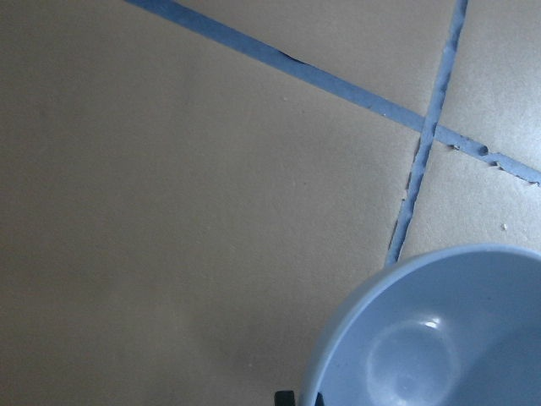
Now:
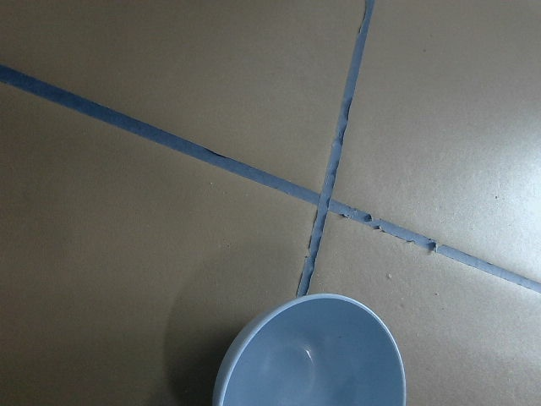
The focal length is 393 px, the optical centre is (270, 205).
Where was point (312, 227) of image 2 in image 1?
[412, 162]
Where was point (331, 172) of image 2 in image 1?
[440, 88]
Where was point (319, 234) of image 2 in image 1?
[422, 171]
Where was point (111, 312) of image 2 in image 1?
[160, 264]
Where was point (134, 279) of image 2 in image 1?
[188, 223]
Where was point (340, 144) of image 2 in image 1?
[453, 49]
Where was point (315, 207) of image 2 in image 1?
[418, 135]
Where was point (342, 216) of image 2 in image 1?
[451, 147]
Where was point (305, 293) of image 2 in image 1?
[400, 246]
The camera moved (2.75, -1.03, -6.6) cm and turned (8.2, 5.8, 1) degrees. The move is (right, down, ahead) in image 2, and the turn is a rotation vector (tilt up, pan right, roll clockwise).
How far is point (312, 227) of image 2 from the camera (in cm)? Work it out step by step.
In image 1: (412, 162)
Lens distortion: small
With the camera's turn undone = (412, 162) rotated by (-8.2, -5.8, -1) degrees = (368, 217)
Parallax in x = 368 - 312 = 56 px
Pixels from centre = 368 - 270 = 98 px
Depth = (focal length * move right - pixels from centre * move ahead) / parallax = (393 * 2.75 - 98 * (-6.6)) / 56 = (1080.75 - (-646.8)) / 56 = 1727.55 / 56 = 30.8 cm
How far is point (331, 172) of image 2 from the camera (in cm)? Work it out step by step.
In image 1: (440, 88)
Lens distortion: small
With the camera's turn undone = (440, 88) rotated by (-8.2, -5.8, -1) degrees = (389, 148)
Parallax in x = 389 - 331 = 58 px
Pixels from centre = 389 - 270 = 119 px
Depth = (focal length * move right - pixels from centre * move ahead) / parallax = (393 * 2.75 - 119 * (-6.6)) / 58 = (1080.75 - (-785.4)) / 58 = 1866.15 / 58 = 32.2 cm
